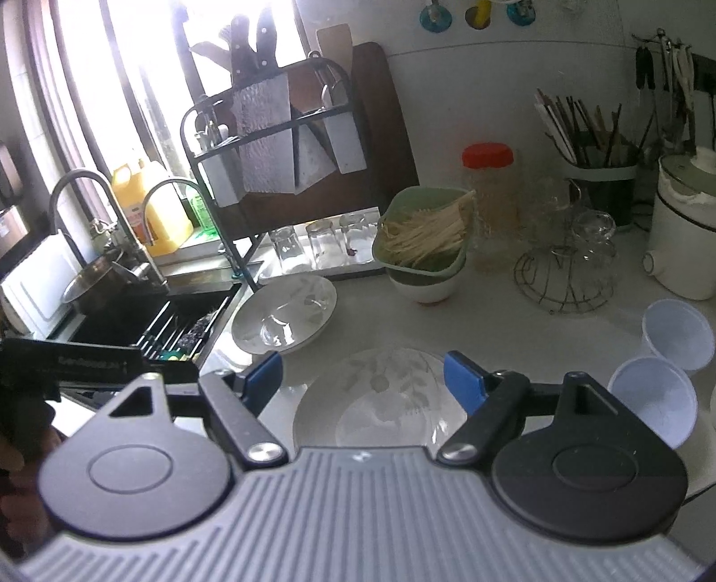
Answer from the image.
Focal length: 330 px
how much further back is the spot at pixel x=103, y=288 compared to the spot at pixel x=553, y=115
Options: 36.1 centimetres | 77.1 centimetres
36.1 centimetres

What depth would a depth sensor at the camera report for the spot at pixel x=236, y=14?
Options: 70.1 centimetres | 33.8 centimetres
33.8 centimetres

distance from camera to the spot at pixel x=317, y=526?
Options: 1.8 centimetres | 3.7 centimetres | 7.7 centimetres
3.7 centimetres

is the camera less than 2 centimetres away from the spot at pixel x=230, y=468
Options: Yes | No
No

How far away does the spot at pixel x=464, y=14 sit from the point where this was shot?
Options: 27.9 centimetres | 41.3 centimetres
41.3 centimetres

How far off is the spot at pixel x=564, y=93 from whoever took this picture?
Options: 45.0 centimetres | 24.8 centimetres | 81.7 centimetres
45.0 centimetres

